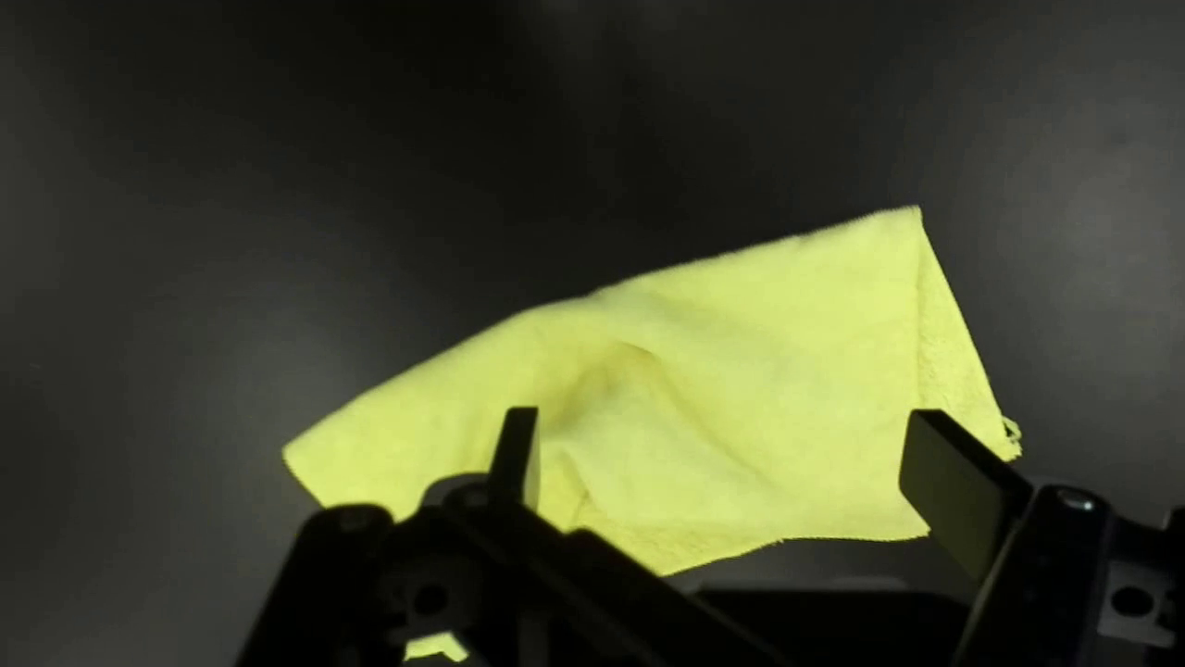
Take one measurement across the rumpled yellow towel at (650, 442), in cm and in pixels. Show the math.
Real size ≈ 16.0 cm
Edges: (610, 286), (684, 570)
Size in the image = √((684 - 610)² + (570 - 286)²) = 293 px
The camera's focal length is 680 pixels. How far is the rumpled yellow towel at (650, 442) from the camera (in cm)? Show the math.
Distance = focal length · real size / size in the image = 680 · 16.0 / 293 = 37.1 cm
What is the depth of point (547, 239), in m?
0.363
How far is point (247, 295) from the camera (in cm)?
39.4
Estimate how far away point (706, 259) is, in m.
0.353
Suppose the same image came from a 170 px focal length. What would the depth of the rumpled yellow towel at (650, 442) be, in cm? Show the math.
Distance = focal length · real size / size in the image = 170 · 16.0 / 293 = 9.3 cm
